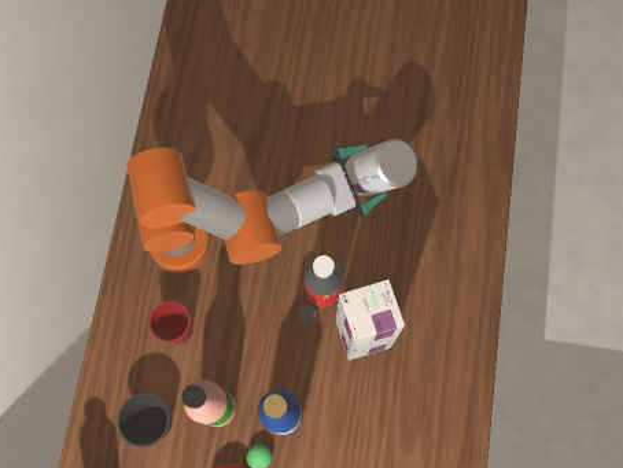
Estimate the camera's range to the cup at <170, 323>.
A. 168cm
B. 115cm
B
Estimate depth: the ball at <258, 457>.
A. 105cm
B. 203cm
A
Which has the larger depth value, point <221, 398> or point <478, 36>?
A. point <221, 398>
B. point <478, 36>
B
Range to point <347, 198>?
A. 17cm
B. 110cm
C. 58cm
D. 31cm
B
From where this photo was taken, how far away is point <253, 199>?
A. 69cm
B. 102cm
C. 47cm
B
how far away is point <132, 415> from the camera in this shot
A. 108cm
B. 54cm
A
